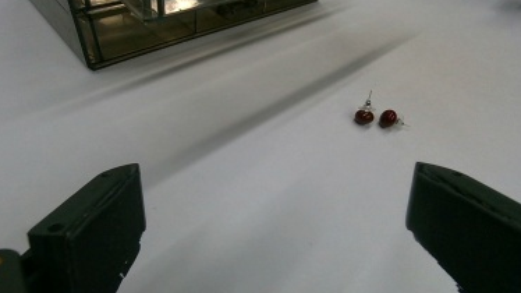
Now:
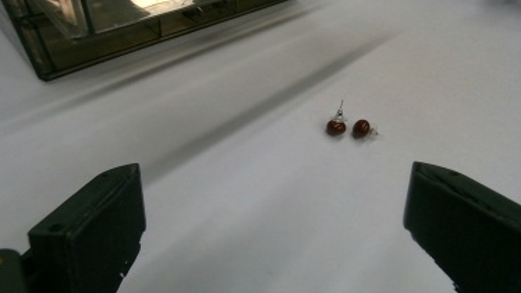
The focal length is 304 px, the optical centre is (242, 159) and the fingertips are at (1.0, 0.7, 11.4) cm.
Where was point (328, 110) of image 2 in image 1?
[356, 101]
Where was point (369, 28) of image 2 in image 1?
[390, 29]
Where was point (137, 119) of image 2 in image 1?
[176, 106]
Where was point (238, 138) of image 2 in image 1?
[271, 126]
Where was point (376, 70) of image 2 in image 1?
[400, 66]
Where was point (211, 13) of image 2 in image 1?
[242, 12]
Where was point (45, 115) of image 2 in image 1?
[94, 100]
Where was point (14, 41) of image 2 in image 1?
[67, 34]
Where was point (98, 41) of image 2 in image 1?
[140, 35]
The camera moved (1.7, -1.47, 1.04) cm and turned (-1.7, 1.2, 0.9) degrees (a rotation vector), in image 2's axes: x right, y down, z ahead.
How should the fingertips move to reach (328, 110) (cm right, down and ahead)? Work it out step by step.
In image 1: (356, 101)
Lens distortion: small
Without the rotation = (356, 101) rotated by (1.7, -1.2, -0.9) degrees = (348, 90)
Disparity in x = 348 − 328 = 20 px
Pixels from centre = 348 − 242 = 106 px
Depth = (focal length × move right − pixels from centre × move ahead) / disparity = (304 × 1.7 − 106 × 1.04) / 20 = (516.8 − 110.24) / 20 = 406.56 / 20 = 20.3 cm
Right of the camera = (x − centre x) × depth / focal length = (328 − 242) × 20.3 / 304 = 5.7 cm
Down from the camera = (y − centre y) × depth / focal length = (110 − 159) × 20.3 / 304 = -3.3 cm
Offset = (right, down, depth) − fingertips = (5.7, -3.3, 20.3) − (1.0, 0.7, 11.4) = (4.7, -4.0, 8.9) cm
Would closing now pinch that exact spot? no
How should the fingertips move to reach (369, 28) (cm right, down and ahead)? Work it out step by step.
In image 1: (390, 29)
Lens distortion: small
Without the rotation = (390, 29) rotated by (1.7, -1.2, -0.9) degrees = (382, 17)
Disparity in x = 382 − 369 = 13 px
Pixels from centre = 382 − 242 = 140 px
Depth = (focal length × move right − pixels from centre × move ahead) / disparity = (304 × 1.7 − 140 × 1.04) / 13 = (516.8 − 145.6) / 13 = 371.2 / 13 = 28.6 cm
Right of the camera ≈ 12.1 cm
Down from the camera ≈ -12.4 cm
Offset = (right, down, depth) − fingertips = (12.1, -12.4, 28.6) − (1.0, 0.7, 11.4) = (11.1, -13.1, 17.2) cm
Would closing now pinch that exact spot? no
